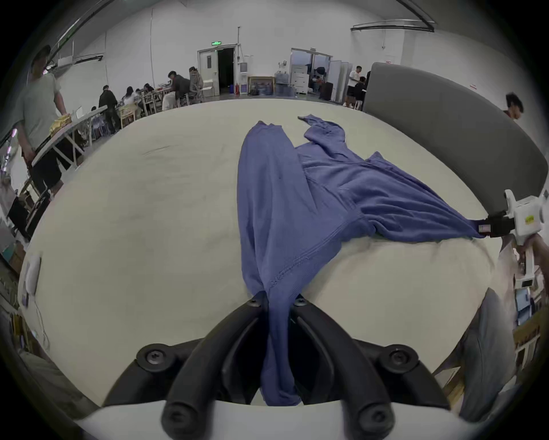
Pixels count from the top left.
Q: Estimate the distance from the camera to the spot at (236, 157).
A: 31.5 centimeters.
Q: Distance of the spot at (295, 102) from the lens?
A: 91.2 centimeters.
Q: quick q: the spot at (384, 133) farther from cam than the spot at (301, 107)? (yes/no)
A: No.
